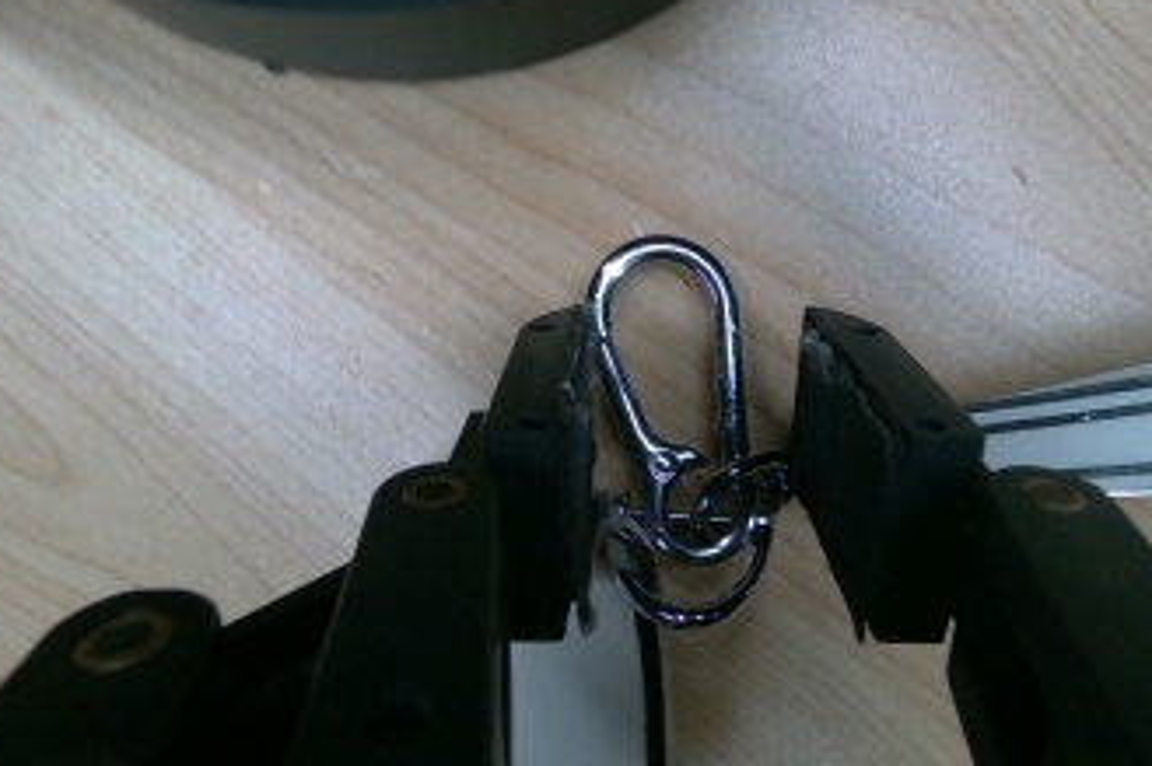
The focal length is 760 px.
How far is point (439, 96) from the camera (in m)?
0.11
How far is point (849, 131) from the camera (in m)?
0.11
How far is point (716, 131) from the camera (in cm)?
11.0
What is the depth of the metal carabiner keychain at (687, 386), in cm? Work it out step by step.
Actual size ≈ 5.7 cm
Edge pixels: (672, 239), (713, 622)
Apparent size = √((713 - 672)² + (622 - 239)²) = 385 px
Distance = focal length × actual size / apparent size = 760 × 5.7 / 385 = 11.3 cm
